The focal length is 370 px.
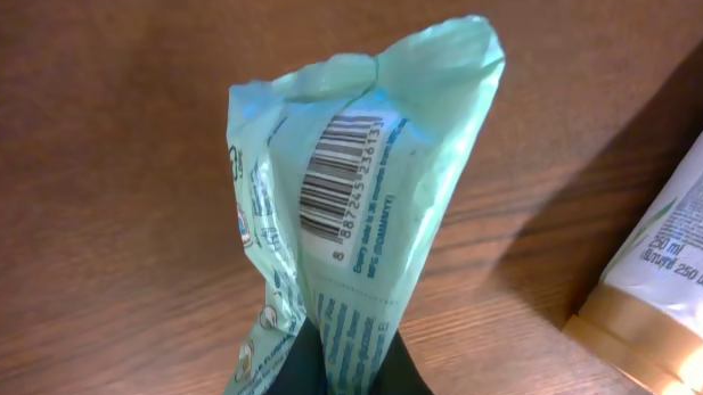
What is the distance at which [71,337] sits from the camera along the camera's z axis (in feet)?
0.557

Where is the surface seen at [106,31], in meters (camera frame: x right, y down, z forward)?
(-0.111, -0.076, 0.167)

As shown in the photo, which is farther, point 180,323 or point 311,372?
point 180,323

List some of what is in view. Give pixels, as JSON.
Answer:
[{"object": "mint-green pouch", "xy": [352, 184]}]

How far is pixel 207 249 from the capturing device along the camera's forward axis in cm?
17.0

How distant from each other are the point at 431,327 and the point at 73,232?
0.560 ft

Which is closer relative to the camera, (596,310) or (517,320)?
(596,310)

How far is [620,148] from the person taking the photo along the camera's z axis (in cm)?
17.1

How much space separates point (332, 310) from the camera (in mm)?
72

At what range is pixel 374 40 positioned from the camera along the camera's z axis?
168mm

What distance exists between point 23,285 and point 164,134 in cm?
9.5

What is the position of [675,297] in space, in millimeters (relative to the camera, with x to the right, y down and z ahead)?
(119, 37, 134)

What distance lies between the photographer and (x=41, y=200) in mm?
168

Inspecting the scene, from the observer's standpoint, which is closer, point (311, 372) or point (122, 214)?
point (311, 372)

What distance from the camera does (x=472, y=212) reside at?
0.560 feet

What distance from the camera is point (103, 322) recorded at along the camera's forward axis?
0.170 m

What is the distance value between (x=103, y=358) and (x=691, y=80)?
303 mm

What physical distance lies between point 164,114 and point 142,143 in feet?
0.055
